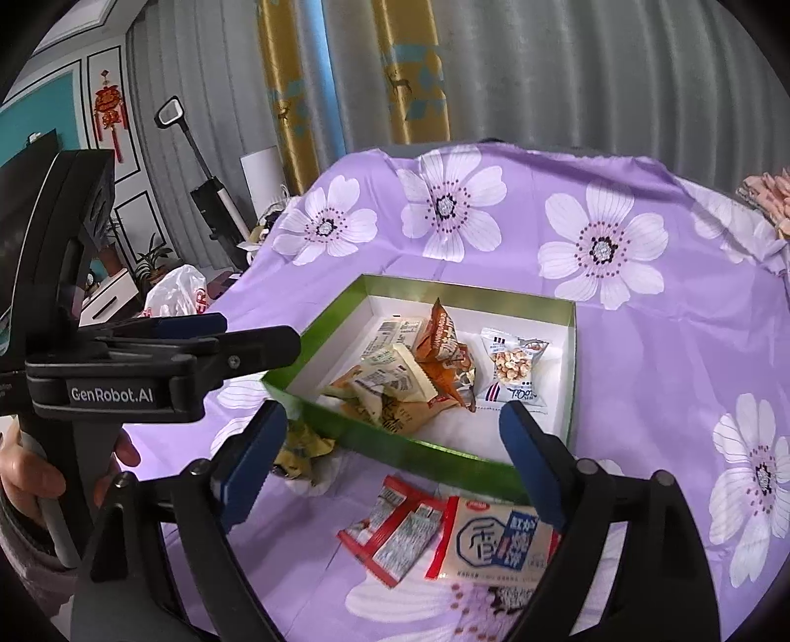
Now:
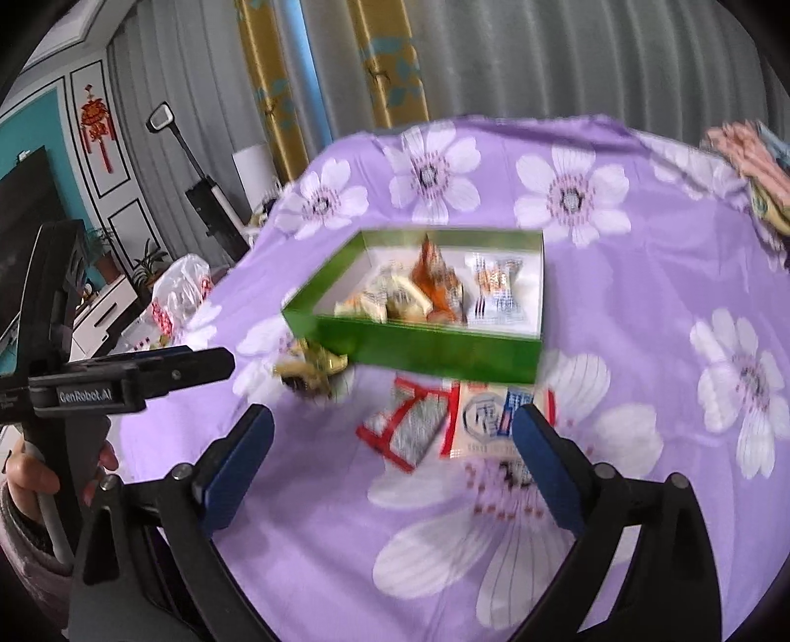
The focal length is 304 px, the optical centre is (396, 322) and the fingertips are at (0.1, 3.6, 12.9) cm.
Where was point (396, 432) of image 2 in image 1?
[381, 547]
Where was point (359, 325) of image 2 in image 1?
[348, 420]
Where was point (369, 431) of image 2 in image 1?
[351, 538]
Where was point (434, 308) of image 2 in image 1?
[439, 393]
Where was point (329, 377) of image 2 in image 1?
[312, 461]
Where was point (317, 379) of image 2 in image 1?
[297, 470]
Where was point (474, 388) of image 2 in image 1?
[473, 507]
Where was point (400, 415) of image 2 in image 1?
[387, 529]
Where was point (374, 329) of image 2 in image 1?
[365, 426]
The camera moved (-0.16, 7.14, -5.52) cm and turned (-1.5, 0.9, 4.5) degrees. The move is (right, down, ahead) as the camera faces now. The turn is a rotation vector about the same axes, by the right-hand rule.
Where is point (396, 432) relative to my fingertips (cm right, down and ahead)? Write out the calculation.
Same point in image 1: (381, 547)
Lens distortion: too large to triangulate
Depth ~ 24.0 cm
Right of the camera ~ 0.0 cm
Down from the camera ~ 9.1 cm
Offset = (right, down, depth) - fingertips = (0.0, 9.1, 24.0) - (0.1, 3.6, 12.9) = (-0.1, 5.5, 11.1) cm
Between the fingers? no
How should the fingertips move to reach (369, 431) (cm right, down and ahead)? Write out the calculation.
Same point in image 1: (351, 538)
Lens distortion: too large to triangulate
Depth ~ 25.1 cm
Right of the camera ~ -2.4 cm
Down from the camera ~ 9.5 cm
Offset = (right, down, depth) - fingertips = (-2.4, 9.5, 25.1) - (0.1, 3.6, 12.9) = (-2.5, 5.9, 12.2) cm
Between the fingers? no
